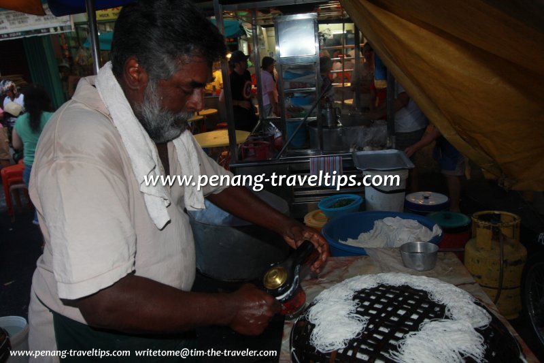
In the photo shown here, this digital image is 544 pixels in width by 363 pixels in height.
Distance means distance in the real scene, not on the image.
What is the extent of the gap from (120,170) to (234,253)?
259 centimetres

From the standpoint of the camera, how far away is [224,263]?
382 cm

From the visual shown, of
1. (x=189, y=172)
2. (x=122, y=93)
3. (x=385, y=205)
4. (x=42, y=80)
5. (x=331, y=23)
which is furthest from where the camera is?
(x=42, y=80)

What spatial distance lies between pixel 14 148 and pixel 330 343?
6.55 meters

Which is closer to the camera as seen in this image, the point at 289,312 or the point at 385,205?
the point at 289,312

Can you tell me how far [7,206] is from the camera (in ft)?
21.0

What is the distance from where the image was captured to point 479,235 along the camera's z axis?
2961 millimetres

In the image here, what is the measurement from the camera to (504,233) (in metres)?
2.96

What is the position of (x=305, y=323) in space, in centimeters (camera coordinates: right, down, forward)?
(14, 60, 161)

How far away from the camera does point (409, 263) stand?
206cm

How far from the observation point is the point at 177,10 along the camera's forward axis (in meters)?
1.36

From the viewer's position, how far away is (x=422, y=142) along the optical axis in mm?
4863

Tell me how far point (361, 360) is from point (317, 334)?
0.22m

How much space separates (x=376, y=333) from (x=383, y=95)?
5.54m

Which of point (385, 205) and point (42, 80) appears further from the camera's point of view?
point (42, 80)

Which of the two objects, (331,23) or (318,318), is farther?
(331,23)

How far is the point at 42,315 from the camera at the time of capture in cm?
156

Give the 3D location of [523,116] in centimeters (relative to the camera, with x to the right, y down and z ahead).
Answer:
(111, -29, 167)

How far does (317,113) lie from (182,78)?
3716 mm

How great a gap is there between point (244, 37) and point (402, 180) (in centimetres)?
1207

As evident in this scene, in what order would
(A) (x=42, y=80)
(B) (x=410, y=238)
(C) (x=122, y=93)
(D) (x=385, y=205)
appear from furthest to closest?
(A) (x=42, y=80)
(D) (x=385, y=205)
(B) (x=410, y=238)
(C) (x=122, y=93)

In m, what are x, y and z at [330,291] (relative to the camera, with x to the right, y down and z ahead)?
(0.27, 0.51, 1.77)

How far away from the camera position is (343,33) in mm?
10320
